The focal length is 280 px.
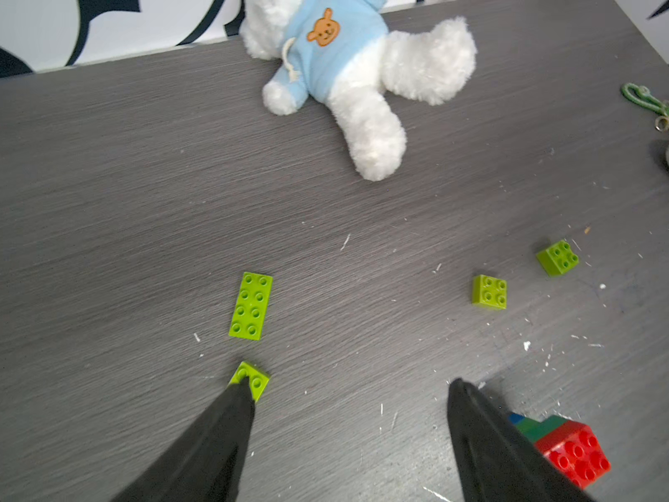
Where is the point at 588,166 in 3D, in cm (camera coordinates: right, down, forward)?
(38.1, -11.9, 40.1)

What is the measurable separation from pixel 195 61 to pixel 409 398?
50.2cm

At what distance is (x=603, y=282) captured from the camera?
0.351 m

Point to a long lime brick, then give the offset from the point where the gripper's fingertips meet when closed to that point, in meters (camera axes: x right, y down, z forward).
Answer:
[251,306], offset (-0.092, 0.007, 0.207)

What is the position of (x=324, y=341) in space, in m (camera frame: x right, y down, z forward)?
(-0.010, 0.092, 0.309)

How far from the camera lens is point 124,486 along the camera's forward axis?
0.868 feet

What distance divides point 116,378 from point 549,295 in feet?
1.603

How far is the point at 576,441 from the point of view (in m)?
0.226

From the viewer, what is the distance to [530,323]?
0.329 meters

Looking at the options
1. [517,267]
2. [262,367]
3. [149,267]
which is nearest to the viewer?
[262,367]

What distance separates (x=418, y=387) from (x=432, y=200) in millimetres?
214

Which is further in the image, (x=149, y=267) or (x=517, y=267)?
(x=517, y=267)

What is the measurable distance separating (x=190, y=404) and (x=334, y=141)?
32.8 centimetres

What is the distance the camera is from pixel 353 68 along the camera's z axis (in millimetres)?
327

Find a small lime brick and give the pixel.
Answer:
[255, 380]

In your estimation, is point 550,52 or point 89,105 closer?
point 89,105

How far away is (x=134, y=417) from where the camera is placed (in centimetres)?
27.9

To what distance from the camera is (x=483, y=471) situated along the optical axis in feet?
0.229

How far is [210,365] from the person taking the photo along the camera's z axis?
0.968 feet
